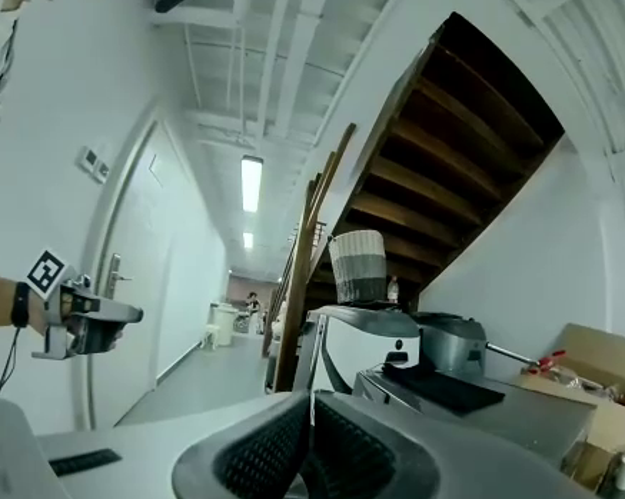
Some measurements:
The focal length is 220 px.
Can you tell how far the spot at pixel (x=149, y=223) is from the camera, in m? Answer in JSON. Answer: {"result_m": 1.35}
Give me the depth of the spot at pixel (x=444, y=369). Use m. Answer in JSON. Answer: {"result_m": 1.15}
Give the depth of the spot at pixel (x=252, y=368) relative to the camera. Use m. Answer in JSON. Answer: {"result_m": 2.83}
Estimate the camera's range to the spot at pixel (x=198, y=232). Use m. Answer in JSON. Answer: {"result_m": 2.56}
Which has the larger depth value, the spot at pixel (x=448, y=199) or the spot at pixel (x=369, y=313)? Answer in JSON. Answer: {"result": "spot at pixel (x=448, y=199)"}
